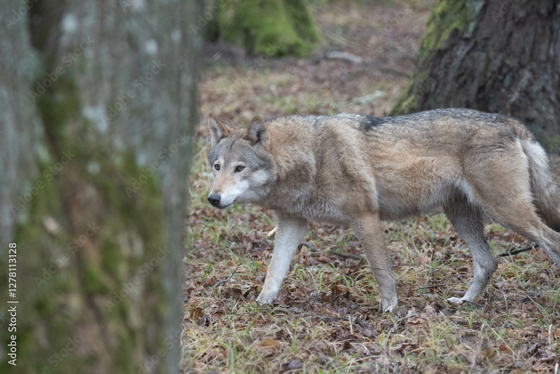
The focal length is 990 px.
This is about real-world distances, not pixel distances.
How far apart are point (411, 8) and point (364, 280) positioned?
3230 centimetres

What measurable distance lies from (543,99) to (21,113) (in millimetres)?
11027

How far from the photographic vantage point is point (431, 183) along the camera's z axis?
10.4 m

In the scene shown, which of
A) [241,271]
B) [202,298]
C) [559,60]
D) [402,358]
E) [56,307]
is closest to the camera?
[56,307]

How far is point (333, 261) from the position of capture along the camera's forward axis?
40.0 feet

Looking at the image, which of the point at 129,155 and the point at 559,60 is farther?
the point at 559,60

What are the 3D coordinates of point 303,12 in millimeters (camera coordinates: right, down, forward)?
(756, -5536, 31391)

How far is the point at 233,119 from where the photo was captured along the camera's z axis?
776 inches

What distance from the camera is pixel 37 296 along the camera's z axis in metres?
4.36

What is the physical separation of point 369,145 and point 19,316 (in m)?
6.69

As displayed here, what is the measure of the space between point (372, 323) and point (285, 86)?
1536 centimetres

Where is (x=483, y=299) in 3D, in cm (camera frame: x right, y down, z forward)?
(207, 114, 1005)

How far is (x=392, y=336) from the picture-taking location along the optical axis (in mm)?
8148

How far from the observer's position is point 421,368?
278 inches

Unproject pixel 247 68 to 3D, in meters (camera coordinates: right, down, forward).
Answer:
(-0.87, -3.21, 26.80)

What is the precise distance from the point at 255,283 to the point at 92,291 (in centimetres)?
670

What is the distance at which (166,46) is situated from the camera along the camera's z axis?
15.2 feet

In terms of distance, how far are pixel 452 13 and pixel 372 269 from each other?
6062 mm

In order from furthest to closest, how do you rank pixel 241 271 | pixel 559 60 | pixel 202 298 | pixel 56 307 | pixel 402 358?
pixel 559 60, pixel 241 271, pixel 202 298, pixel 402 358, pixel 56 307

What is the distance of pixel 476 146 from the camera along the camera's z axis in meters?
10.0

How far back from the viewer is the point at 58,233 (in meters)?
4.36

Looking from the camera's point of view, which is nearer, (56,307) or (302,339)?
(56,307)

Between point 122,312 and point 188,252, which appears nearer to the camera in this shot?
point 122,312
